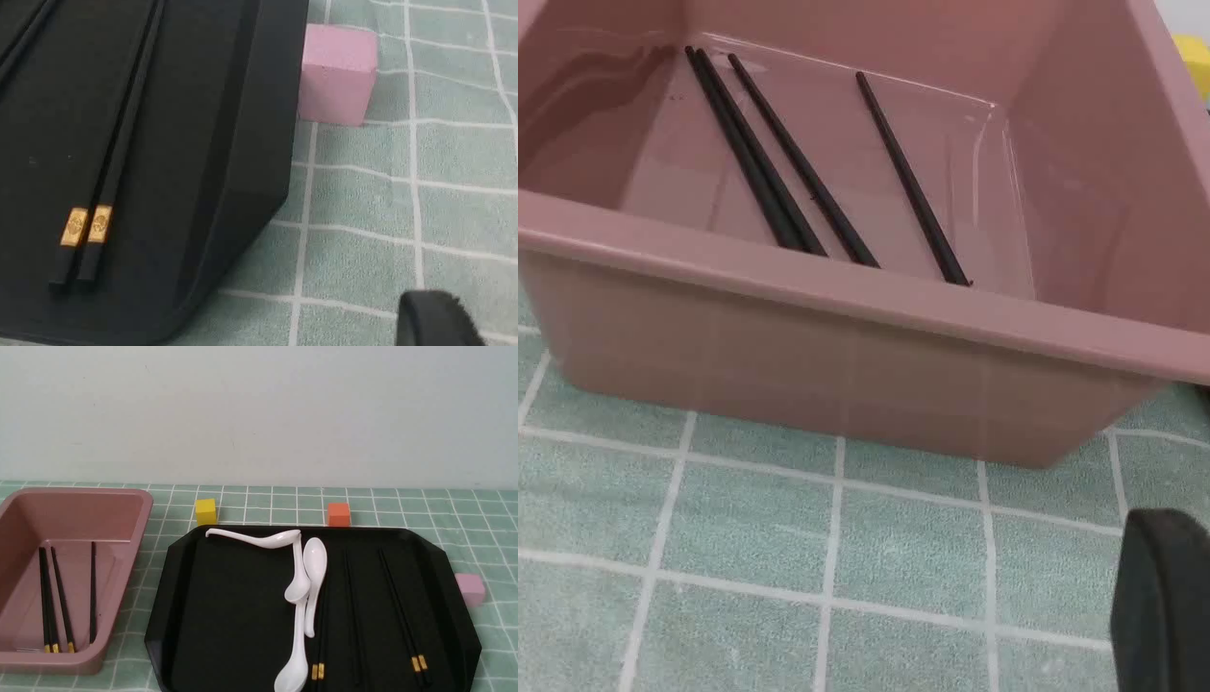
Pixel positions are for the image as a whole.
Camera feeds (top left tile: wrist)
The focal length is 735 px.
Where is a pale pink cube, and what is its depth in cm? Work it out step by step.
Pixel: (337, 75)
Edges: (333, 123), (344, 26)
Size in pixels = √((344 − 333)² + (123 − 26)²) = 98 px
Real size ≈ 4.9 cm
Depth = focal length × real size / size in pixels = 735 × 4.9 / 98 = 36.8 cm
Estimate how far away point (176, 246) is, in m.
0.292
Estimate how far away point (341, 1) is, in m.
0.457
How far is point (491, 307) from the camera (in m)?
0.280
